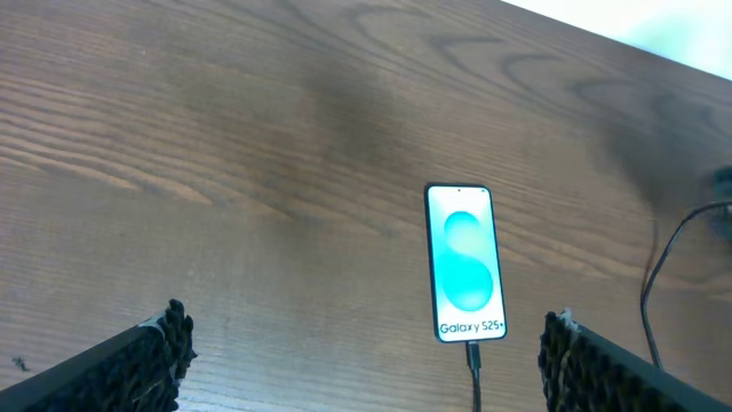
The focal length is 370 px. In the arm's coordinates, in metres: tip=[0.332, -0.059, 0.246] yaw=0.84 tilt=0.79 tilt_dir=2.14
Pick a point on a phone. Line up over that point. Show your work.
Phone: at (469, 307)
Spot straight below the gripper: (292, 325)
Offset right in the picture ~ 0.171 m
Offset up in the picture ~ 0.018 m
Picture right, in the arm's axes = (cos(yaw), sin(yaw)) = (cos(0.84), sin(0.84)) = (0.667, 0.745)
Picture up, in the arm's axes = (-sin(yaw), cos(yaw)) = (-0.745, 0.667)
Move = offset right * picture right + offset up * picture up = 0.171 * (0.667, 0.745) + 0.018 * (-0.745, 0.667) = (0.101, 0.139) m
New position = tip + move = (0.332, -0.059) + (0.101, 0.139) = (0.433, 0.080) m
Distance to move = sqrt(0.101**2 + 0.139**2) = 0.172 m
Already lined up (within 0.02 m)? 0.172 >= 0.02, so no
